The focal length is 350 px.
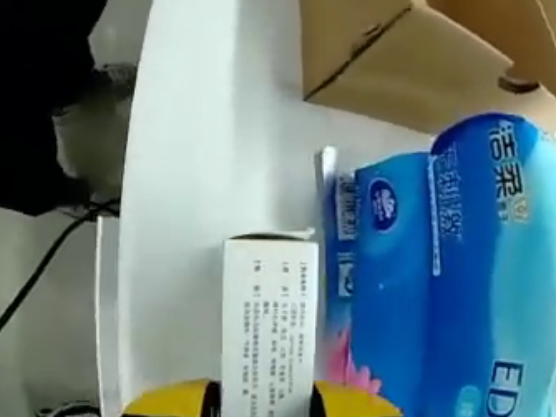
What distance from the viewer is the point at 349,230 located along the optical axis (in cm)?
17.6

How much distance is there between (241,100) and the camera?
0.561ft

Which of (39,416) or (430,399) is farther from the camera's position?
(39,416)

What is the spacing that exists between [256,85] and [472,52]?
108 mm

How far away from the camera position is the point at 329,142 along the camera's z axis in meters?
0.188

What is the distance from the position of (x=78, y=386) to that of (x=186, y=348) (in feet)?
2.716

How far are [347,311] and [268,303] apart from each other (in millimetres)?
84

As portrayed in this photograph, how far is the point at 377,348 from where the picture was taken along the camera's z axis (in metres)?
0.146

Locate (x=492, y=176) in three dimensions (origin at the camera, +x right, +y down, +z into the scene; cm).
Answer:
(6.9, -1.1, 9.8)

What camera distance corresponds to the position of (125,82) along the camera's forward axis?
819 millimetres

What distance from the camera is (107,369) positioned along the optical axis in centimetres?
15.0

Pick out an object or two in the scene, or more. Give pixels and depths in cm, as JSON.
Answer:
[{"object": "small white carton", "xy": [269, 396], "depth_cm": 9.1}, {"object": "blue tissue pack", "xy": [487, 289], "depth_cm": 9.7}]

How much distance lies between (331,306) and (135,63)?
912 mm

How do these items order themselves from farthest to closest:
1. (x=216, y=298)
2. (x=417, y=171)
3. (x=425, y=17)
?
1. (x=216, y=298)
2. (x=417, y=171)
3. (x=425, y=17)

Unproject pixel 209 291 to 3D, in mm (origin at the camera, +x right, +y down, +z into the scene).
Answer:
(-30, 37, 153)

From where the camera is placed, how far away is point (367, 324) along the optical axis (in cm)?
15.4

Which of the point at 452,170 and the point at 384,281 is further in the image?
the point at 384,281

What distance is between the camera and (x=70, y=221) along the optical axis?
765 mm
